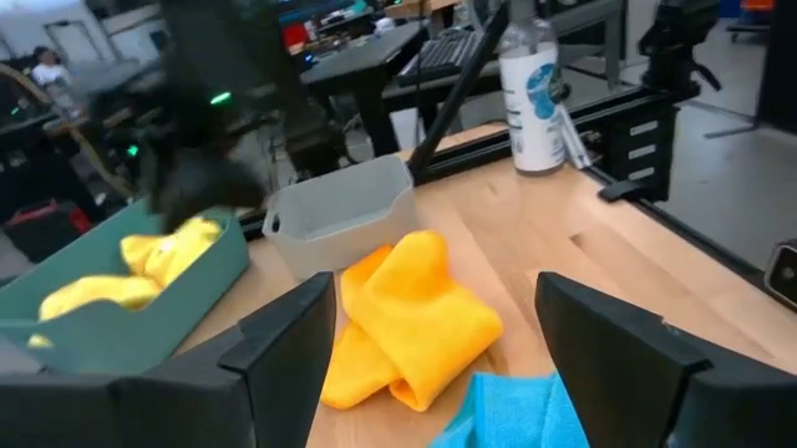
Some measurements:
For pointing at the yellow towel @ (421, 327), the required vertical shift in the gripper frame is down.
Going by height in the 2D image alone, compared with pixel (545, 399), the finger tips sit higher.
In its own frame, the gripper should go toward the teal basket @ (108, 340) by 311mm to the left and 192mm down.
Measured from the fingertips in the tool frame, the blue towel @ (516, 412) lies 68mm to the right, 157mm down and 119mm forward.
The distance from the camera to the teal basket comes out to 408mm.
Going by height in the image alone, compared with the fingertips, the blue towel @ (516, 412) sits lower.
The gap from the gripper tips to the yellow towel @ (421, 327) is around 240mm.
